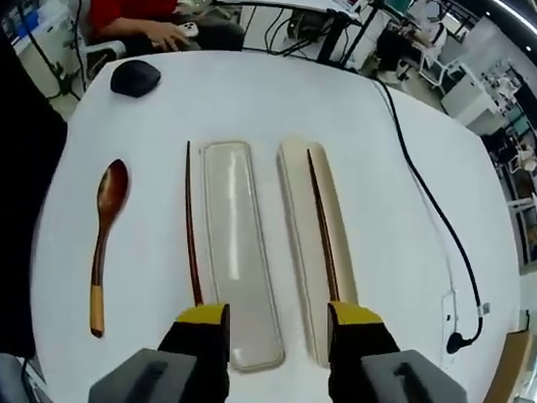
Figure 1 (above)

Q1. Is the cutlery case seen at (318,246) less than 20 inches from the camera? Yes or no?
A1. yes

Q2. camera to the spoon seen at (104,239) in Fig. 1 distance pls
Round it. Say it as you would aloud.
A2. seven inches

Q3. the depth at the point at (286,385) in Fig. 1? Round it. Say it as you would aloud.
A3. six inches

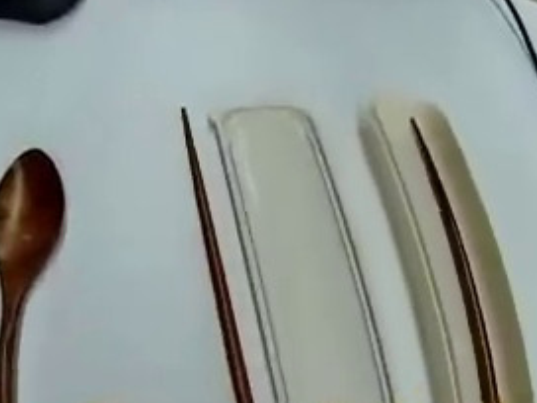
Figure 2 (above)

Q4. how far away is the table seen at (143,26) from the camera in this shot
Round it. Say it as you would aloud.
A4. ten inches

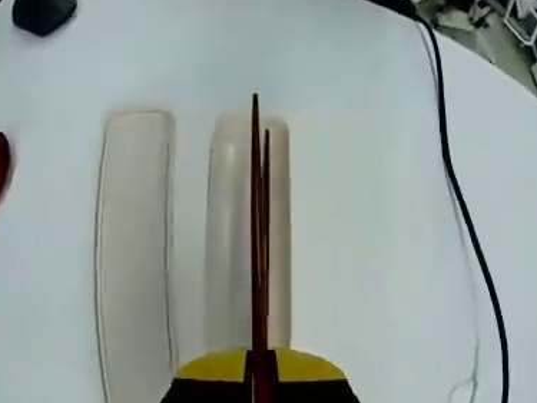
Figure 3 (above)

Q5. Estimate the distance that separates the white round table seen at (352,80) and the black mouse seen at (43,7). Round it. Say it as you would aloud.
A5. thirteen inches

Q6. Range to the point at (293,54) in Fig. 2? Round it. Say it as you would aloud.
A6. eleven inches

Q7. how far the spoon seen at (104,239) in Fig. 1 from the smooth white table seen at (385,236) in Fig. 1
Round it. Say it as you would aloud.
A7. thirteen inches

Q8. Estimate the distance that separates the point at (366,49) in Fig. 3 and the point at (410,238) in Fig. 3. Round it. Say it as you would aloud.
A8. eight inches

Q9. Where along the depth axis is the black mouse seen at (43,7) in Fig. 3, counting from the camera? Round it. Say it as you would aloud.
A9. eight inches

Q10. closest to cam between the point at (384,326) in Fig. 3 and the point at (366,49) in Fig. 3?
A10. the point at (384,326) in Fig. 3

